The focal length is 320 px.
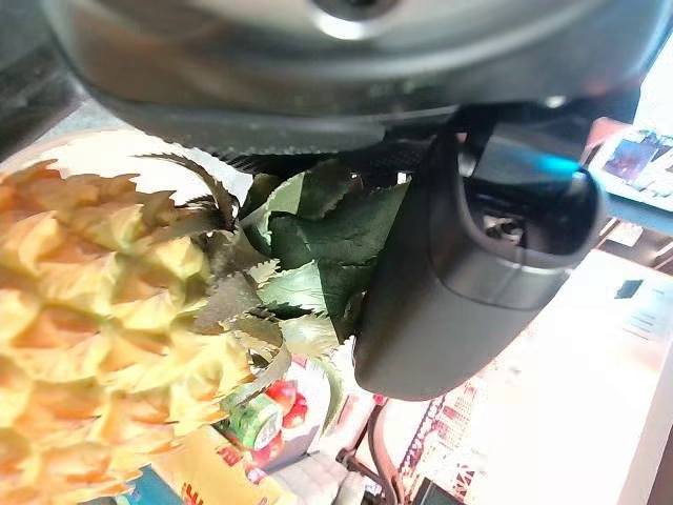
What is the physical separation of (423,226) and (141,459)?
9.2 centimetres

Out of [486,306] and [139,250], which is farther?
[139,250]

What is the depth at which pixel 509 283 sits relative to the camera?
4.9 centimetres

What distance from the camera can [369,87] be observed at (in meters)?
0.046

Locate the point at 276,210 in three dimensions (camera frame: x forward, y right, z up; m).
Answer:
(0.076, -0.018, 0.013)

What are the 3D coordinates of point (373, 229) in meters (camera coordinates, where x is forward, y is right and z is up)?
(0.074, 0.005, 0.008)

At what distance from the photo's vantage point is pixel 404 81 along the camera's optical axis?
44 mm

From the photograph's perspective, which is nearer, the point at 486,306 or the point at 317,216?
the point at 486,306

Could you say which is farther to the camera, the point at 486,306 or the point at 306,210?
the point at 306,210

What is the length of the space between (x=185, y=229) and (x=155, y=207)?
0.011 metres

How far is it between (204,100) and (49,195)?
0.166 ft

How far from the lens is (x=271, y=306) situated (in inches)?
3.22

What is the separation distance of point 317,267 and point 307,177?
0.021 m

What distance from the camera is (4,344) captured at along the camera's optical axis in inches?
2.43

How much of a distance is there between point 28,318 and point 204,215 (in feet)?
0.134

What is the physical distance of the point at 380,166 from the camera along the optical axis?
0.069 meters

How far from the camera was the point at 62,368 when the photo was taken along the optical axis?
6.6 cm

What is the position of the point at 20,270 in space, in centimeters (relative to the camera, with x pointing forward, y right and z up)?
(6.3, -6.6, -0.1)

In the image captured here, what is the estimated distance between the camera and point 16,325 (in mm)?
62

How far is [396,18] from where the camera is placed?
38 millimetres

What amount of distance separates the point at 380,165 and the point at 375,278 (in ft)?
0.081
